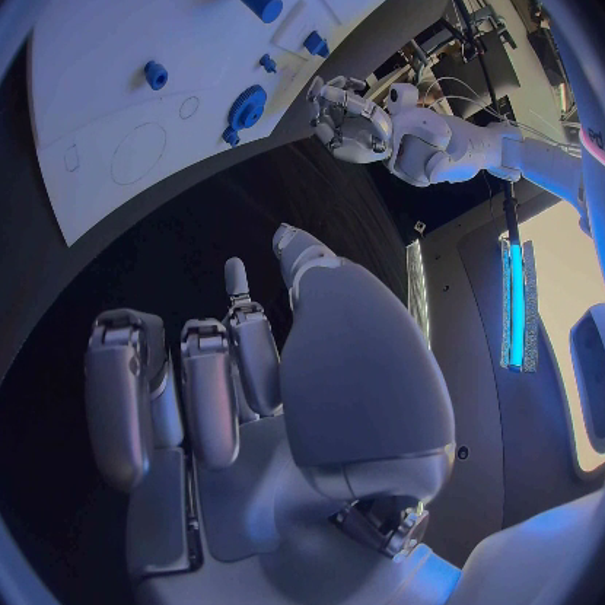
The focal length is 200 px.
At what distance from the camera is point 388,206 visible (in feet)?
8.218

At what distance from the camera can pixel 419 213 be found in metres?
2.357

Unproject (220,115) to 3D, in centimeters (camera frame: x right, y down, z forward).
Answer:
(-10.4, -19.5, 19.6)

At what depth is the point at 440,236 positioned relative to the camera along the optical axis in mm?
2182

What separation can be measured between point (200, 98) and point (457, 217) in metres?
3.010

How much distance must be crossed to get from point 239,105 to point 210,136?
0.176 ft

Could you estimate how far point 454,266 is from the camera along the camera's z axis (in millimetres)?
1784

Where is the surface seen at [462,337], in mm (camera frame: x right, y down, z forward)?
(1375, 241, 1355)

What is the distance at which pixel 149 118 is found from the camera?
0.365ft

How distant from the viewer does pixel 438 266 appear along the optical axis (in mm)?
1987

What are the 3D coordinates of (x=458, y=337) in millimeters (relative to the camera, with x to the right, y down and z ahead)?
(1351, 244, 1388)

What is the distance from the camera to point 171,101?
0.117 metres

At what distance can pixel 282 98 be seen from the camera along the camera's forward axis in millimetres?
277

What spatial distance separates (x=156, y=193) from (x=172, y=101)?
151mm

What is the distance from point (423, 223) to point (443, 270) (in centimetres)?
79.1

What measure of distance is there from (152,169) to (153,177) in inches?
0.55

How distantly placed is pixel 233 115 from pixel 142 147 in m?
0.127

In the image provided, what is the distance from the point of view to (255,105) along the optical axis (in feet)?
0.693
